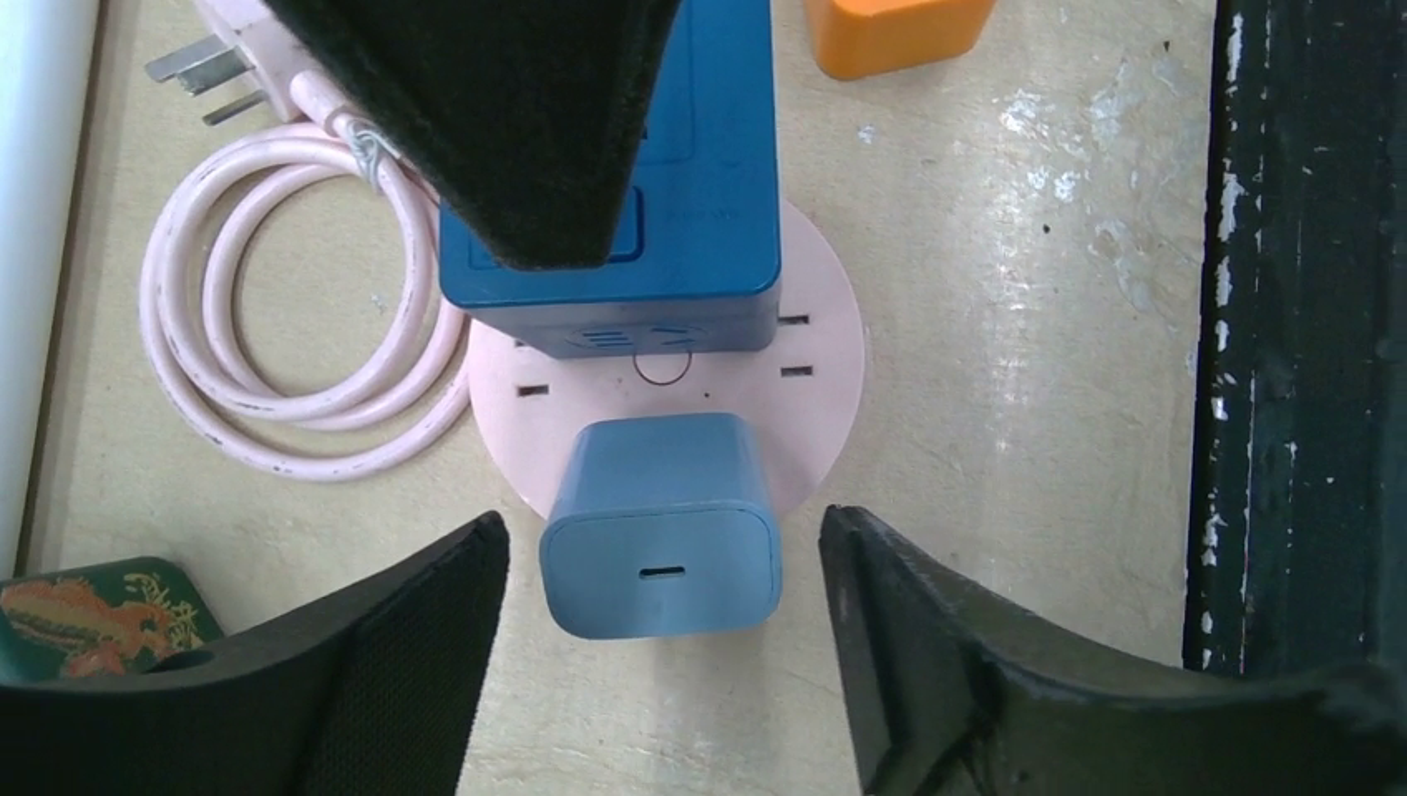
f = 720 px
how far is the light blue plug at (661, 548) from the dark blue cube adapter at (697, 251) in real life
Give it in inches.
2.0 in
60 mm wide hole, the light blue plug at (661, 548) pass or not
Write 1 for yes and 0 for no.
1
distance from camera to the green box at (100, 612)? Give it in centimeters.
17.8 cm
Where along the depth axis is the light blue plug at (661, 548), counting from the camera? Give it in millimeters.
122 mm
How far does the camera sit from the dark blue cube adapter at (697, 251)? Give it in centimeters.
11.9 cm
